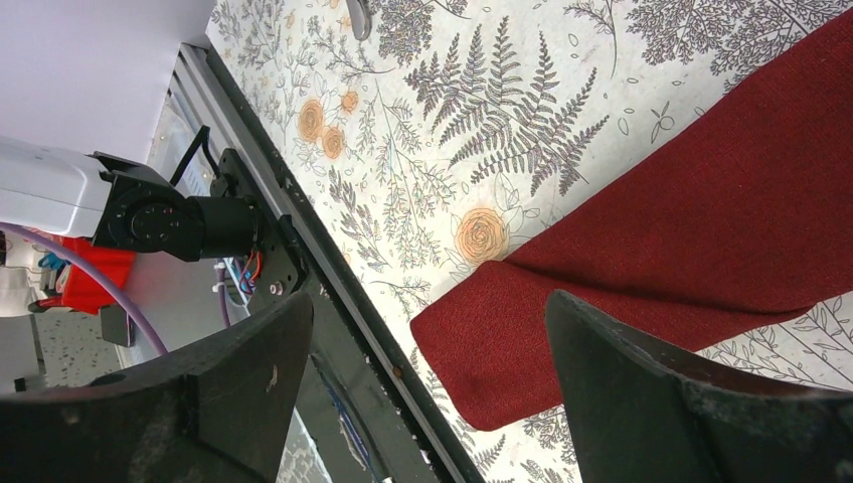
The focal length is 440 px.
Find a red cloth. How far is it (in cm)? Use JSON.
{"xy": [703, 251], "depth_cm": 19.0}
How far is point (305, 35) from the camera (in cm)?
40.6
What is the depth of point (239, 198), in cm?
44.8
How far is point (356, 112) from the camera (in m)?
0.363
